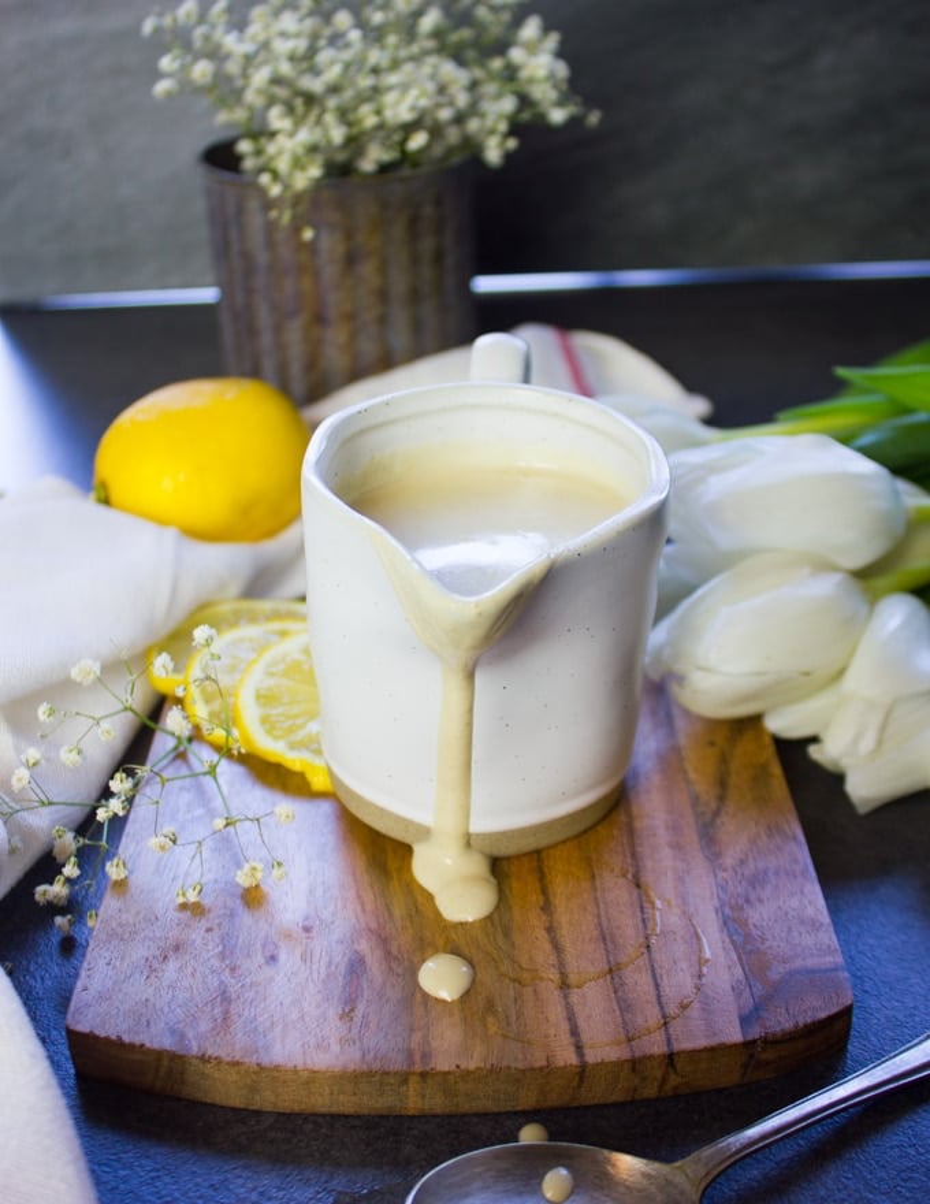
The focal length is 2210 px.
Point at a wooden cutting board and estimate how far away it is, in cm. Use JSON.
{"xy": [549, 965], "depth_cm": 54.3}
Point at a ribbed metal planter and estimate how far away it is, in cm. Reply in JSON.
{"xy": [338, 274], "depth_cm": 79.9}
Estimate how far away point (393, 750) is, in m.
0.558
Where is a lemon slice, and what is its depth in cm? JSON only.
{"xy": [219, 623], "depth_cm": 67.0}
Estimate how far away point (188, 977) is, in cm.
53.7
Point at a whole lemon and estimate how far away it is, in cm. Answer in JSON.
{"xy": [205, 459], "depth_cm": 70.3}
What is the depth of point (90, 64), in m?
0.914
